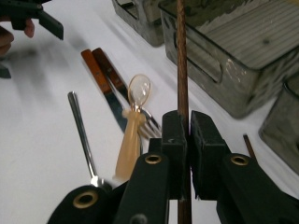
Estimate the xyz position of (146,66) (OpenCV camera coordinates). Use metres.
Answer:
(-0.004, -0.066, 0.295)

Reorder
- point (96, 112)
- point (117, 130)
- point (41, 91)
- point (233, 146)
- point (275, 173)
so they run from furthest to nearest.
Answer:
1. point (41, 91)
2. point (96, 112)
3. point (117, 130)
4. point (233, 146)
5. point (275, 173)

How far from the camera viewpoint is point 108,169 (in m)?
0.215

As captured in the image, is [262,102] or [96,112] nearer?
[262,102]

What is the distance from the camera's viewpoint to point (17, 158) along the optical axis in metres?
0.246

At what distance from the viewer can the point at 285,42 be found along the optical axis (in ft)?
0.899

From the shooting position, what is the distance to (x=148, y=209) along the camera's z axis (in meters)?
0.048

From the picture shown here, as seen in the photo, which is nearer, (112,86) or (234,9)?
(112,86)

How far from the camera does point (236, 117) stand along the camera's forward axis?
217 mm

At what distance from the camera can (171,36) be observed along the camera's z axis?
248 mm

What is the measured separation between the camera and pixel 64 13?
0.431 m

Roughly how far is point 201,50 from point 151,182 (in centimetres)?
18.4

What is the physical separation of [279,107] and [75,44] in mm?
329

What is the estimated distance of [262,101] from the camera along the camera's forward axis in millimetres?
212

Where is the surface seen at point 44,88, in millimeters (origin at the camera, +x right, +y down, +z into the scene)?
(-153, -35, 308)

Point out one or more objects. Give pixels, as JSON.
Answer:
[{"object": "chopstick", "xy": [181, 70]}]

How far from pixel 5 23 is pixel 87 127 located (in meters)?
0.351

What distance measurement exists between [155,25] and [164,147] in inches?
10.12
